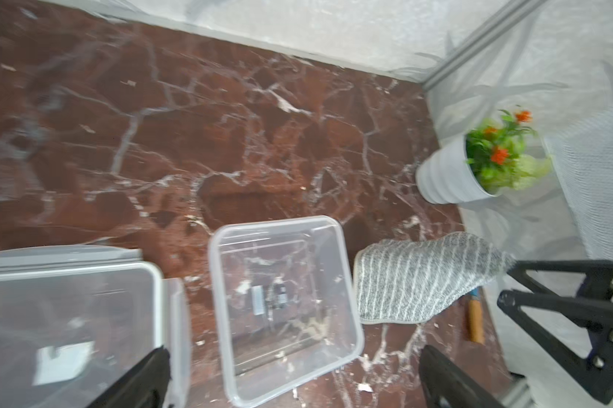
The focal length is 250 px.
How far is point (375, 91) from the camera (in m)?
0.565
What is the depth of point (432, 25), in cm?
53.4
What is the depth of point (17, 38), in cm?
28.0
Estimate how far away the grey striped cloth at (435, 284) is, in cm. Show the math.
True size ≈ 10.2 cm
Edges: (431, 240), (438, 312)
Apparent size = √((438 - 431)² + (312 - 240)²) = 72 px
Depth = focal length × true size / apparent size = 250 × 10.2 / 72 = 35.4 cm
